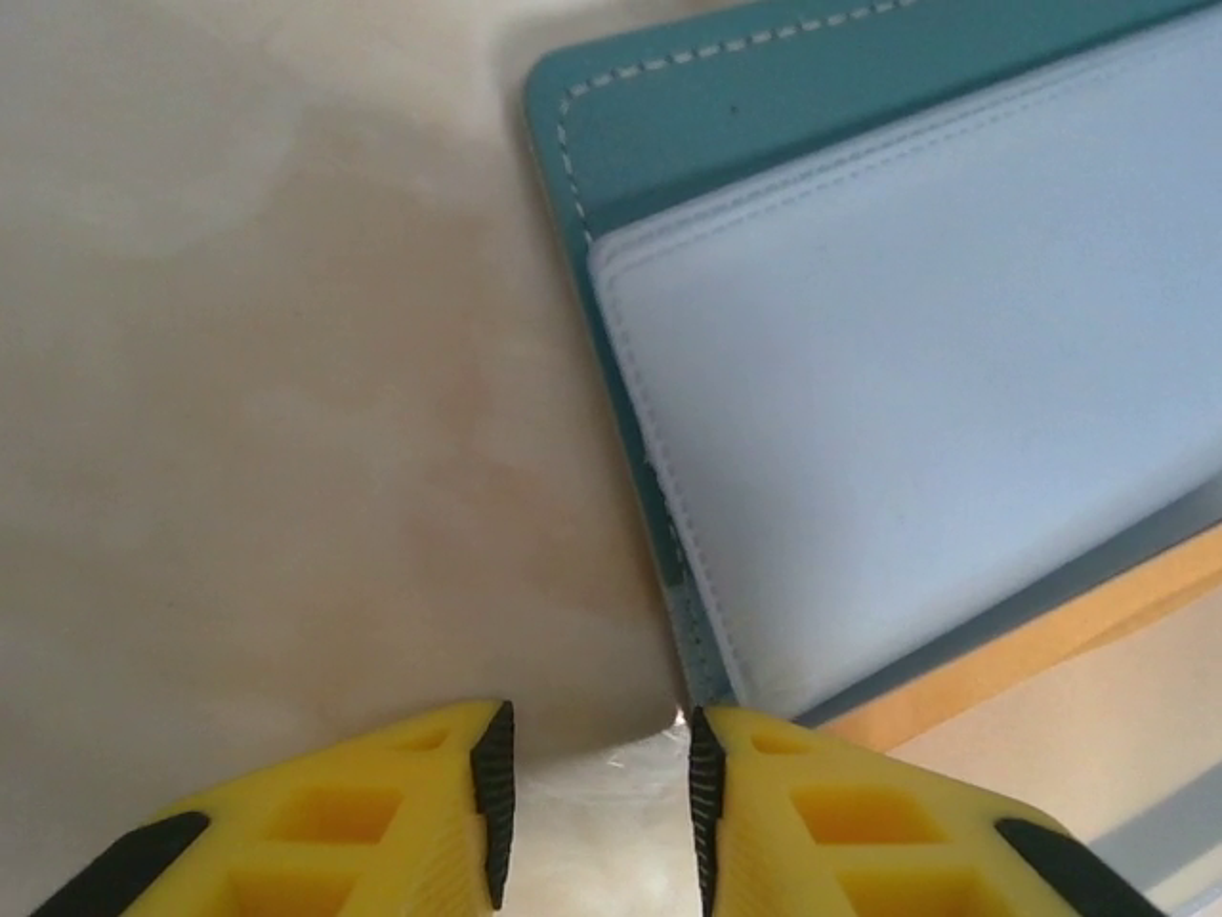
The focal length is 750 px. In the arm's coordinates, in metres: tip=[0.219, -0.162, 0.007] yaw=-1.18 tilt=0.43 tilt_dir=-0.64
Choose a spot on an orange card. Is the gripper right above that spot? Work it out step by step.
Orange card: at (1032, 660)
Spot straight below the gripper: (604, 739)
Offset right in the picture ≈ 0.060 m
Offset up in the picture ≈ 0.004 m
Picture right, in the arm's axes = (cos(yaw), sin(yaw)) = (cos(-1.18), sin(-1.18)) = (0.381, -0.925)
Picture up, in the arm's axes = (-sin(yaw), cos(yaw)) = (0.925, 0.381)
Move = offset right × picture right + offset up × picture up = 0.060 × (0.381, -0.925) + 0.004 × (0.925, 0.381) = (0.027, -0.054) m
Target = tip + move = (0.219, -0.162) + (0.027, -0.054) = (0.246, -0.216) m
Distance to move = √(0.027² + (-0.054)²) = 0.060 m
Lined up (within 0.02 m)? 0.060 ≥ 0.02, so no
